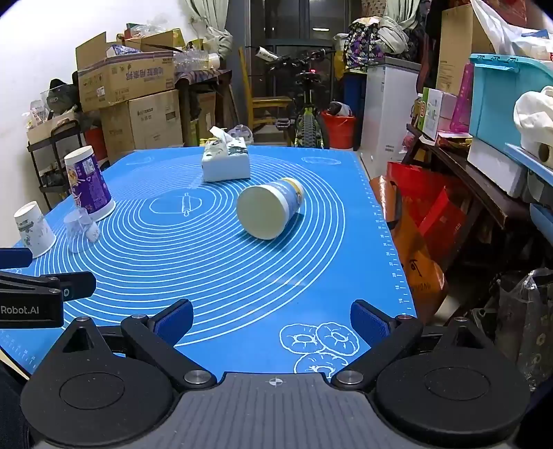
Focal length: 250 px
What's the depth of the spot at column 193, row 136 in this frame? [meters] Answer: The camera is 1.485 m from the spot at column 193, row 136.
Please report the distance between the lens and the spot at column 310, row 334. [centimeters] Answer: It's about 21.5 cm away.
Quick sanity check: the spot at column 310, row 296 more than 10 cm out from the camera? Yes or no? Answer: Yes.
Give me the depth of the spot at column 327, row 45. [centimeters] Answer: Somewhere near 238.4 cm.
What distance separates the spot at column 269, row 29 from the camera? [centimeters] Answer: 237.5 cm, roughly.
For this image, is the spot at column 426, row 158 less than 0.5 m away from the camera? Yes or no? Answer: No.
